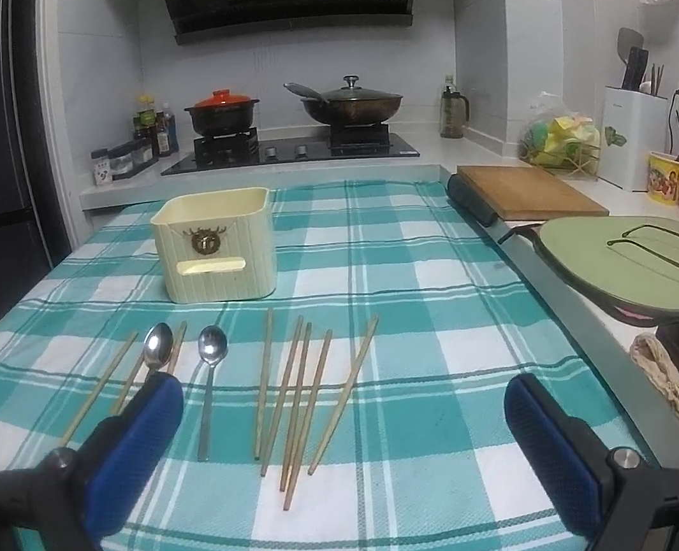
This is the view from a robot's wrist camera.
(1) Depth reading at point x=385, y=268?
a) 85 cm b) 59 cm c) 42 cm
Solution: b
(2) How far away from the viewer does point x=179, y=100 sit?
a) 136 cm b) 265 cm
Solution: a
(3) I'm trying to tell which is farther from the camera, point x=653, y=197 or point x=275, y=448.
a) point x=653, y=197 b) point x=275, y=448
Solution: a
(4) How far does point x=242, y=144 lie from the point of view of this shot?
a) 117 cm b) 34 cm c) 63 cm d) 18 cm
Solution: a
